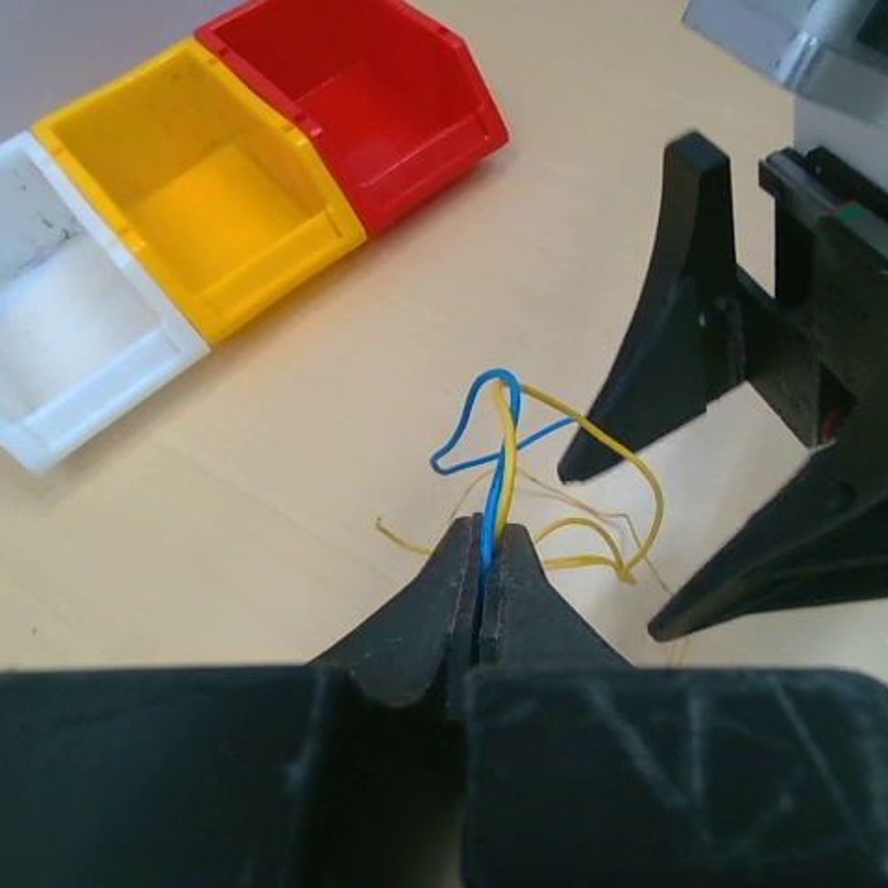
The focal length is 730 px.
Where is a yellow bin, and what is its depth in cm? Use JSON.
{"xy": [221, 195], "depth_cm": 51.6}
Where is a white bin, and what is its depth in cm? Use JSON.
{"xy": [52, 333], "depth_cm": 47.2}
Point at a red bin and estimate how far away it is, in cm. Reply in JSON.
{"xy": [385, 87], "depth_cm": 54.5}
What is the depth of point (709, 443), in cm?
41.6
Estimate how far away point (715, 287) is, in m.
0.224
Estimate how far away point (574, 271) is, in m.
0.472
